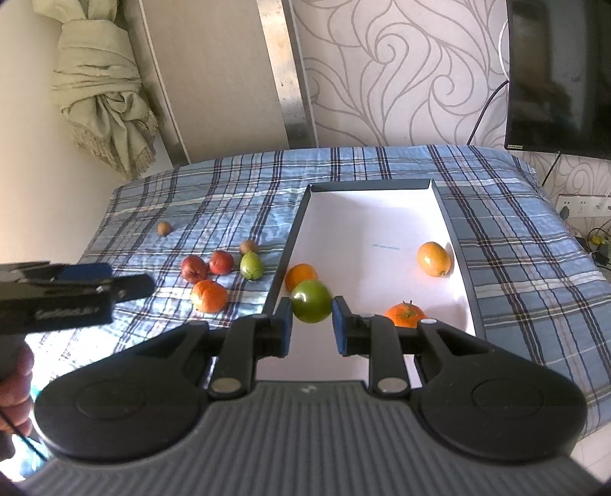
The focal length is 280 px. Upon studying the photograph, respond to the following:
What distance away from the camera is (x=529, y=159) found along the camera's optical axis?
0.57 m

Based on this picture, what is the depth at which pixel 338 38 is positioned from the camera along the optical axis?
50.1 cm

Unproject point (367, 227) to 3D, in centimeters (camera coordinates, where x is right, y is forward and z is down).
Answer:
(7.1, 35.1, -0.9)

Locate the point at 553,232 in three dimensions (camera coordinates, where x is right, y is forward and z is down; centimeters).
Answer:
(33.1, 28.0, -0.3)

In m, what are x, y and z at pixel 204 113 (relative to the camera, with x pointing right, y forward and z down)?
(-0.252, 0.603, -0.290)

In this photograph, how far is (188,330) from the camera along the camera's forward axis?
0.257 ft

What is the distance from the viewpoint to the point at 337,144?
0.67 metres

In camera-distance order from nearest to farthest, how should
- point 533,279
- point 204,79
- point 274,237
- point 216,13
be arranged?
point 533,279 < point 274,237 < point 216,13 < point 204,79

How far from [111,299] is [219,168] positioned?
1.440 feet

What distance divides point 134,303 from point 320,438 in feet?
1.21

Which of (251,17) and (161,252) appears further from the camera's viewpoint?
(251,17)

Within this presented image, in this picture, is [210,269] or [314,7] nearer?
[210,269]

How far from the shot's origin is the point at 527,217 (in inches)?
12.28

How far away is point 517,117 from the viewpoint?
45.4cm

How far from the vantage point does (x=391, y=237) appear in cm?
32.9

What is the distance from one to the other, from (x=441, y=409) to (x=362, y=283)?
0.24 m

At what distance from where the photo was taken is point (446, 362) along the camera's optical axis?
6.0 centimetres

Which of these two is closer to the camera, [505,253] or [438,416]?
[438,416]

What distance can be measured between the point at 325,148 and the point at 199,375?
49.9cm

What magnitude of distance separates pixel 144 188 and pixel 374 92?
56.6cm

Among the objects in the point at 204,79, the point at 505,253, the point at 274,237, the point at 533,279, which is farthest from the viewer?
the point at 204,79

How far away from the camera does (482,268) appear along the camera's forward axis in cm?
26.7

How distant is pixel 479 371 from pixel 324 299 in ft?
0.29
